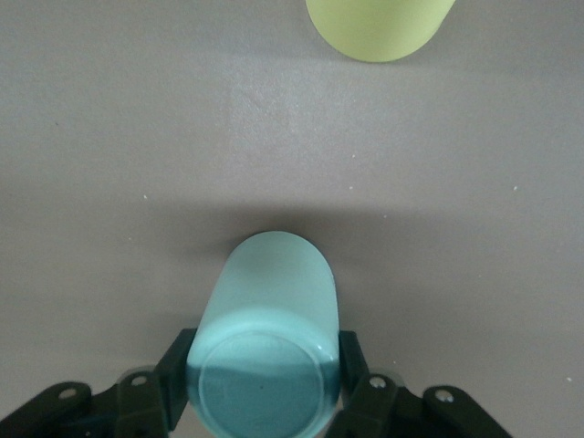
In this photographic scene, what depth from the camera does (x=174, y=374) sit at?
122mm

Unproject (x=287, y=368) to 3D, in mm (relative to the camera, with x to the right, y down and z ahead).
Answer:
(-2, 49, 117)

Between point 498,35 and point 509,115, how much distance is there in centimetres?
4.1

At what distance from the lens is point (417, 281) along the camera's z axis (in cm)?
19.8

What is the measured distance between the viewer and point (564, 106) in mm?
183

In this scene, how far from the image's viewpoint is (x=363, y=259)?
0.648 ft

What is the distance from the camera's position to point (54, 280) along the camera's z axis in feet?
0.676

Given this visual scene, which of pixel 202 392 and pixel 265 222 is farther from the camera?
pixel 265 222

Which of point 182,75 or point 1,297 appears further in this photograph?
point 1,297

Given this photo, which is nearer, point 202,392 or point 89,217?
point 202,392

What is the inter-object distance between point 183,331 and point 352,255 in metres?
0.097

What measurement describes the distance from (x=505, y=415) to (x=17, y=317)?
0.297 meters

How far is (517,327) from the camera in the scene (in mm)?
199

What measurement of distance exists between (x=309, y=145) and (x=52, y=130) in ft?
0.469

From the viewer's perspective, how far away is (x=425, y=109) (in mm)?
186

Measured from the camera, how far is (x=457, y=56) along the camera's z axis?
0.596ft

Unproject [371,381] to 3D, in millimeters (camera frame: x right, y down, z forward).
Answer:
(25, 52, 113)
